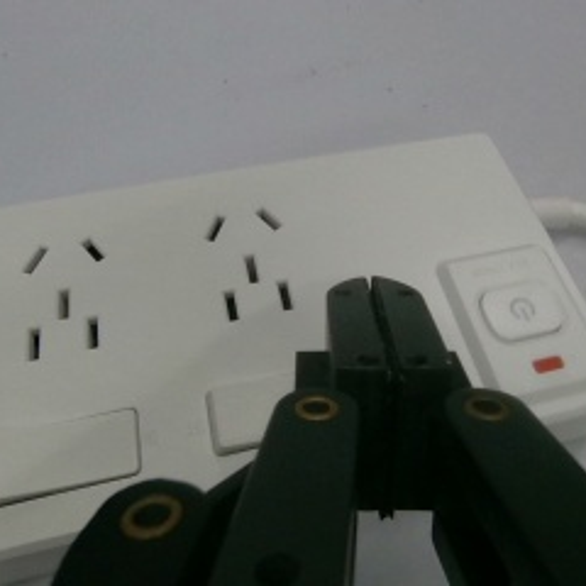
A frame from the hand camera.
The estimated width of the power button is 0.012 meters.
